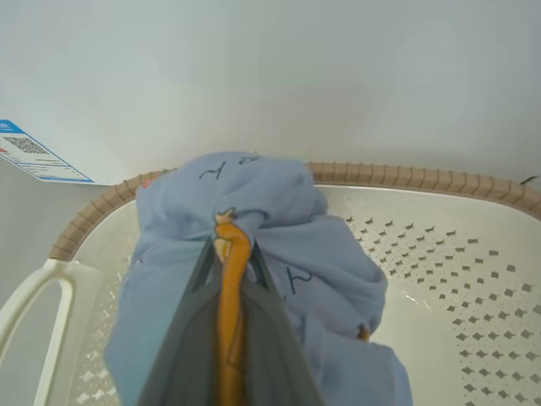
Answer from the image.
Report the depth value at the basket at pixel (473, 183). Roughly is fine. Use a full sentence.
From where the picture was taken, the basket at pixel (473, 183) is about 16 cm away.
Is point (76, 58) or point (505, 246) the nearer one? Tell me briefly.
Depth-wise, of point (76, 58) and point (505, 246), the nearer is point (76, 58).
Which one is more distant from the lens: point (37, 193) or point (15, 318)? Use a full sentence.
Of the two, point (37, 193) and point (15, 318), the farther is point (37, 193).
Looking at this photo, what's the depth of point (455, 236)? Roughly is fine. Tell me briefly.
The z-distance from the camera to point (455, 236) is 19 cm.
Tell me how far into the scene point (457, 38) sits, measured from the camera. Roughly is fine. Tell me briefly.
Measured from the camera, point (457, 38) is 12 cm away.
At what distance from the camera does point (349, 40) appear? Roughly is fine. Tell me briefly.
The camera's distance to point (349, 40) comes out to 12 cm.
